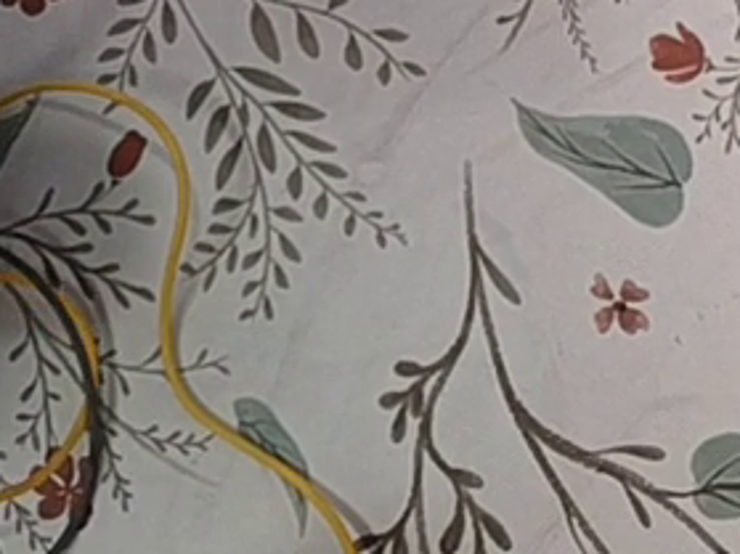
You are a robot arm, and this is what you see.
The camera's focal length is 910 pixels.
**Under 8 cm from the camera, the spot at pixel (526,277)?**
No

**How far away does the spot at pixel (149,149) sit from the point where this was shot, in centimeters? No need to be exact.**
16 cm

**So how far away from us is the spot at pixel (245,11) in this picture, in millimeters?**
169 mm

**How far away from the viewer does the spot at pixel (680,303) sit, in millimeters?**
151 mm

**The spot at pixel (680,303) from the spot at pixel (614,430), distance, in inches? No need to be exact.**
1 in

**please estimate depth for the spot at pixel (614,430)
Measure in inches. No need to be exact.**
6 in

